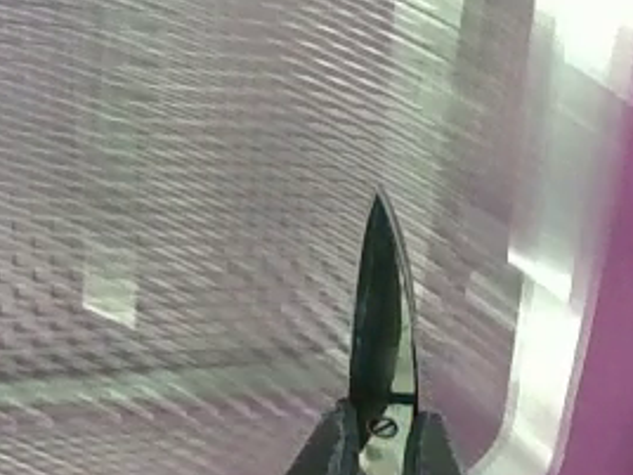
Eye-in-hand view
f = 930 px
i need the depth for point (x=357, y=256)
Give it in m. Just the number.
0.317

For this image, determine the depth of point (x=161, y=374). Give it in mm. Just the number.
305

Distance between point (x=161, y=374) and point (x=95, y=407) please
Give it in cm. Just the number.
2.3

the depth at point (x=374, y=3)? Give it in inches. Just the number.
11.4

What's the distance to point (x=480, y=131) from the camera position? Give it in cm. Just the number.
31.3

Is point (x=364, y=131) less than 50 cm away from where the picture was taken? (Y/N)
Y

